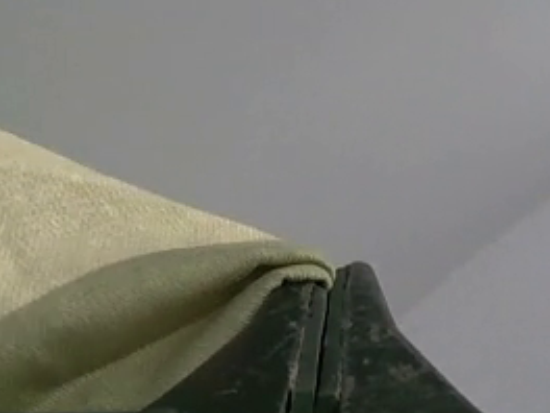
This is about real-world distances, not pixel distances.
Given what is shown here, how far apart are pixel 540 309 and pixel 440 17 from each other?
0.36m

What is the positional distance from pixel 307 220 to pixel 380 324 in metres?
0.51

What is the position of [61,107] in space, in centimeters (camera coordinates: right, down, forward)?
(-10.8, -5.1, 42.9)

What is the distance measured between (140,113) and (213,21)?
6.5cm

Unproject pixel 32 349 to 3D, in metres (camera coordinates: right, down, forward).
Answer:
(-0.053, 0.032, 0.189)

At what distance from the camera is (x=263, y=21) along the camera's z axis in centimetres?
46.5

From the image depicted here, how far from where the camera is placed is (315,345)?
10.4cm

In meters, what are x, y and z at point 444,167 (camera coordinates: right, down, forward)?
(0.144, -0.033, 0.677)

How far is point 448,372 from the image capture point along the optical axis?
793 millimetres

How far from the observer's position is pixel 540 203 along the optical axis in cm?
82.3

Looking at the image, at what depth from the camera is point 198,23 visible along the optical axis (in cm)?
44.3

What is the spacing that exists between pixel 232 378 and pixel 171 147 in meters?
0.41

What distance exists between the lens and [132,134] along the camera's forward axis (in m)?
0.47

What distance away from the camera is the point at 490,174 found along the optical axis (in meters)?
0.72

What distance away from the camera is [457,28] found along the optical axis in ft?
1.82

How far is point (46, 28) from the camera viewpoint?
39.6 cm

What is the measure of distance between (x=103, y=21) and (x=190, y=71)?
6.6 cm
